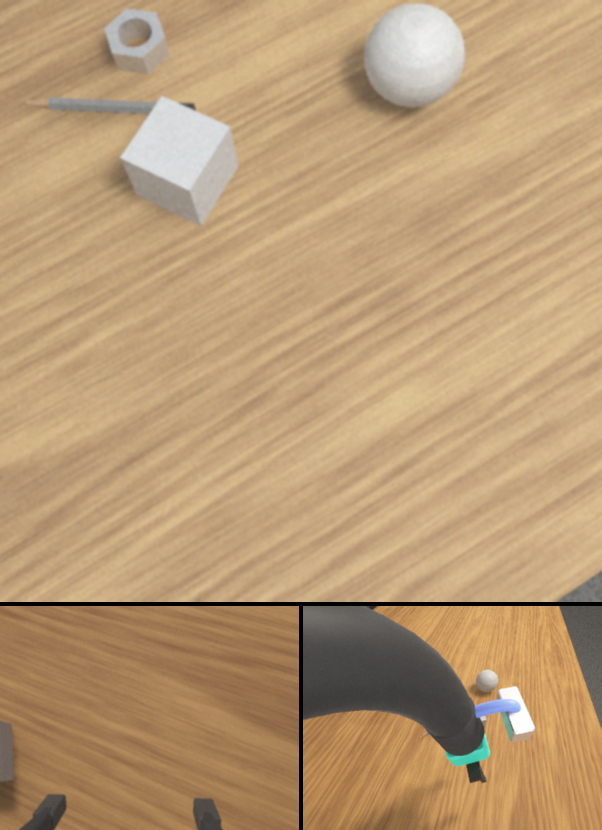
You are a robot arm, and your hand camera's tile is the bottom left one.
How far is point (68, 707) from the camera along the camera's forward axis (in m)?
0.25

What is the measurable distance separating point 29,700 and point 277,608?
0.23m

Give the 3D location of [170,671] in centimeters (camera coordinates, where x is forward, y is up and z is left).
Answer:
(24.5, 3.9, -1.7)

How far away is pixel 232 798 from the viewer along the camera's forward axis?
0.21 m

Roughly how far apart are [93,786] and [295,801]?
155 mm

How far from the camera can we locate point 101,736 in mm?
243

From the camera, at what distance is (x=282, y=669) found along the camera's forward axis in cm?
23.0

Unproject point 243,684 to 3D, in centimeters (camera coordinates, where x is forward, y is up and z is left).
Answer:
(23.3, 2.7, -7.4)

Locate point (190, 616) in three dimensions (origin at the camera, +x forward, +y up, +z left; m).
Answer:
(0.253, 0.086, -0.035)

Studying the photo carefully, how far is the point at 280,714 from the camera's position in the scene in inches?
8.78

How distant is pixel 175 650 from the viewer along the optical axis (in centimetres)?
24.9

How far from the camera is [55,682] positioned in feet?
0.86

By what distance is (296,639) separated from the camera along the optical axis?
0.23 metres

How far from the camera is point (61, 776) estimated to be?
0.24 m
